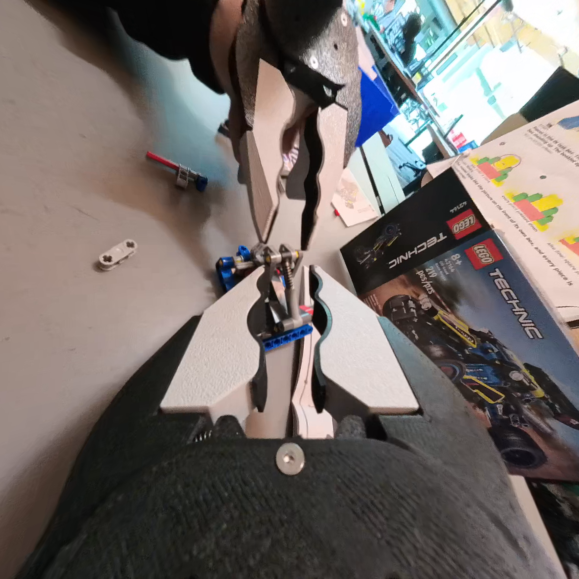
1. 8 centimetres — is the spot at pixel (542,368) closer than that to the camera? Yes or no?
no
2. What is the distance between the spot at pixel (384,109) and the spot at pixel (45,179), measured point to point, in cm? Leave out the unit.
56.7
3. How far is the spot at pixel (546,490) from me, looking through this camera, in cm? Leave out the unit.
126.3
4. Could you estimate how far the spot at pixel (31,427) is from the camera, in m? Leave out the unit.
0.101
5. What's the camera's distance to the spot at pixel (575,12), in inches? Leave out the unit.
146.3
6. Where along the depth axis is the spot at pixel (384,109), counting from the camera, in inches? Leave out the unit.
19.3
